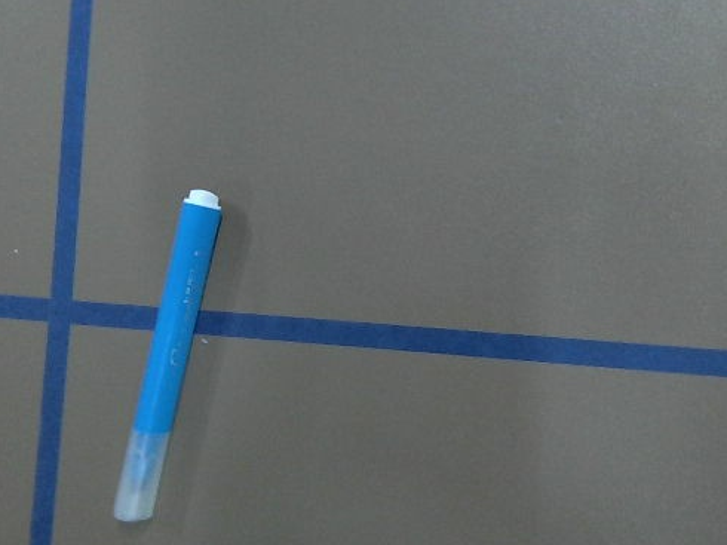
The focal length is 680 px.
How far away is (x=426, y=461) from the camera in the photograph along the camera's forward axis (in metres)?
0.270

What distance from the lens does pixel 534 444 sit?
26.3 cm

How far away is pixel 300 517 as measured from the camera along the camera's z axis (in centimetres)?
27.9

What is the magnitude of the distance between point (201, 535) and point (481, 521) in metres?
0.114

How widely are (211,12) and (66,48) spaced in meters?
0.067

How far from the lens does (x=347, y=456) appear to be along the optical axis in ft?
0.904

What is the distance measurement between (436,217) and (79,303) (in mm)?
155

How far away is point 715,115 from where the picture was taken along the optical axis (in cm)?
25.1

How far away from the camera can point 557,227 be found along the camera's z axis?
262 mm

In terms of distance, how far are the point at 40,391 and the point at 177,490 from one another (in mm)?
73

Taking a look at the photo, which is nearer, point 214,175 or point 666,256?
point 666,256

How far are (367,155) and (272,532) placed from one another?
0.512 ft

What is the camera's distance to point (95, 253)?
0.969ft

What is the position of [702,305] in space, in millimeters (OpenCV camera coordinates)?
(128, 12, 252)

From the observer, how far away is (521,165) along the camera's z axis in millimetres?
264

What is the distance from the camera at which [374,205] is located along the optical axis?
275mm

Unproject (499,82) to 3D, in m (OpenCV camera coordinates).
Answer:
(0.054, -0.075, 0.266)

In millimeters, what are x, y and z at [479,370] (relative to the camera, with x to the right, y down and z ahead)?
(46, 38, 267)

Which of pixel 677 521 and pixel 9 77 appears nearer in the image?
pixel 677 521

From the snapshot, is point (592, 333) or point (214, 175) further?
point (214, 175)
